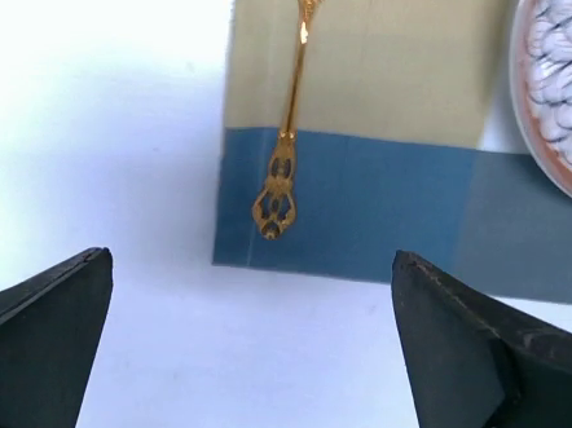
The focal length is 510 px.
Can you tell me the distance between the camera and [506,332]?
87mm

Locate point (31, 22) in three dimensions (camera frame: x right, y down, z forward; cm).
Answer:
(-14.0, -10.5, 27.0)

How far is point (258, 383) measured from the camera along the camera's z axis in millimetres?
360

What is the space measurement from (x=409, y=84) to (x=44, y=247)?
0.803ft

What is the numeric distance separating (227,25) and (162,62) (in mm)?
42

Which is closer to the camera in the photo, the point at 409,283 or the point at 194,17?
the point at 409,283

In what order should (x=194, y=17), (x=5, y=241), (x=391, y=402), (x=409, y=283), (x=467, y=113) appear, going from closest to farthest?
1. (x=409, y=283)
2. (x=194, y=17)
3. (x=467, y=113)
4. (x=5, y=241)
5. (x=391, y=402)

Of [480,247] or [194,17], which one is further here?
[480,247]

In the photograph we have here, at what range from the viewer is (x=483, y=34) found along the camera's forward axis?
0.28 metres

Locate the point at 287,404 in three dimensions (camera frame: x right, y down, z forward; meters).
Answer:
(0.001, 0.137, 0.367)

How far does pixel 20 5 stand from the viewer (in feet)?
0.88

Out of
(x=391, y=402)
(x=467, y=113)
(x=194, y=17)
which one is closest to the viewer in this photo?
(x=194, y=17)

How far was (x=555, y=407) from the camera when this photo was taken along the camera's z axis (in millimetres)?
66

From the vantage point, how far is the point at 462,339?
0.10 metres

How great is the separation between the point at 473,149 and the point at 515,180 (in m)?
0.03

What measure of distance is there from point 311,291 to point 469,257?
102 mm

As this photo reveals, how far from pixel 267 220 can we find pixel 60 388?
20.6 cm

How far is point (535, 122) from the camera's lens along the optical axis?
0.27m

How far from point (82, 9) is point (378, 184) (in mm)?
194

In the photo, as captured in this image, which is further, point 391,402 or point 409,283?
point 391,402

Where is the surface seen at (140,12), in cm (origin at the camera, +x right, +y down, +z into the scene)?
(-7.9, -11.0, 27.0)

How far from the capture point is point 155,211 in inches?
12.26

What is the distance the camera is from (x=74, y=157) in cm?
29.8
